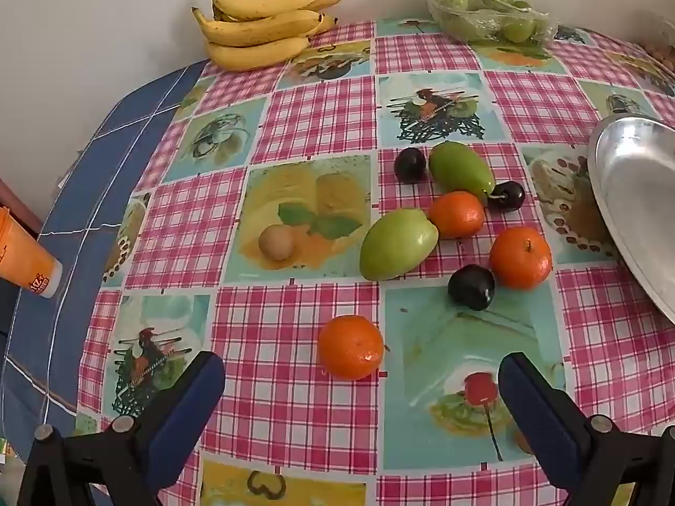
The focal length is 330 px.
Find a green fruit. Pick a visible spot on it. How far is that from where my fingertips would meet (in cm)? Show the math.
Where the fingertips would meet: at (359, 346), depth ≈ 13.1 cm
Green fruit: at (397, 243), depth ≈ 18.8 cm
Ahead = object depth - fingertip depth = 18.8 - 13.1 = 5.7 cm
Right of the fingertips ≈ 2.2 cm
Down from the fingertips ≈ -4.6 cm
Straight-line distance = √(ahead² + right² + down²) = √(5.7² + 2.2² + (-4.6)²) = 7.6 cm
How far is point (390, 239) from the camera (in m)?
0.19
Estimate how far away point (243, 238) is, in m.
0.25
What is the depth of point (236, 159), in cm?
29.9
